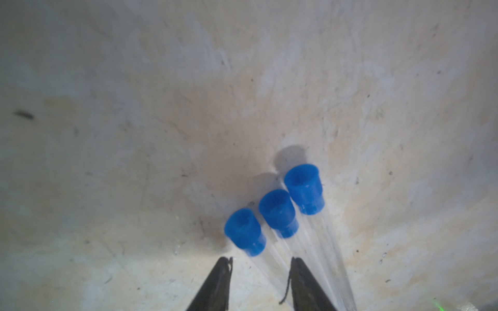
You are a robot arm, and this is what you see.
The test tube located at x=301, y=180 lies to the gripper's right.
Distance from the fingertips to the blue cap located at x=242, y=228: 2.9cm.
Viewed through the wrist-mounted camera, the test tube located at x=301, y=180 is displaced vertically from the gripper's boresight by 4.7cm up.
